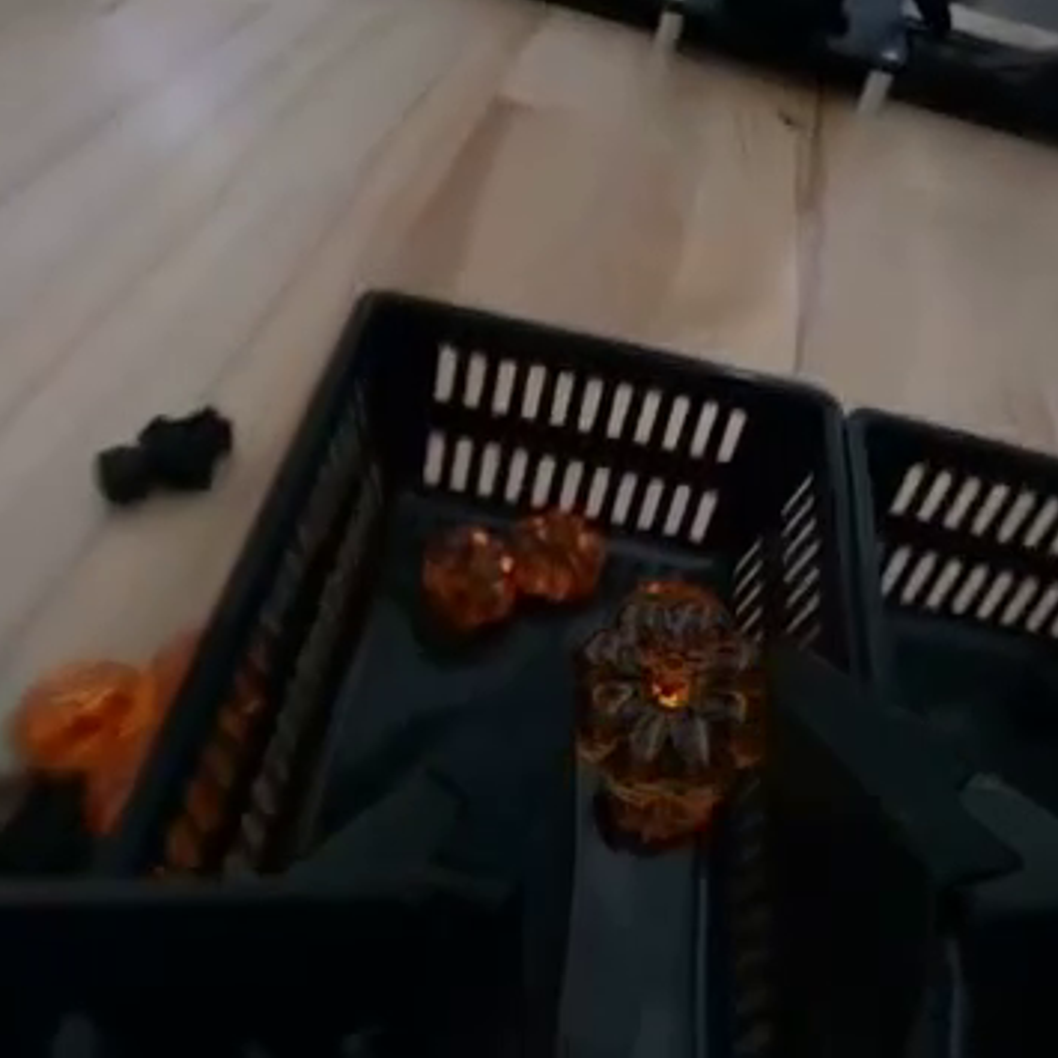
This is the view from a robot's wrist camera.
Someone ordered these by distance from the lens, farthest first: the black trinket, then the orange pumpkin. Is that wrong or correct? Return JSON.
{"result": "correct"}
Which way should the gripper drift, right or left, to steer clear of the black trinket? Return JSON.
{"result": "right"}
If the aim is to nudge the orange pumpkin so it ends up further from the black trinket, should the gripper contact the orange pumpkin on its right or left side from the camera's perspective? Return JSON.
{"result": "left"}
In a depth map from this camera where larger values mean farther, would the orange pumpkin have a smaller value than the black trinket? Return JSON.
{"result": "yes"}
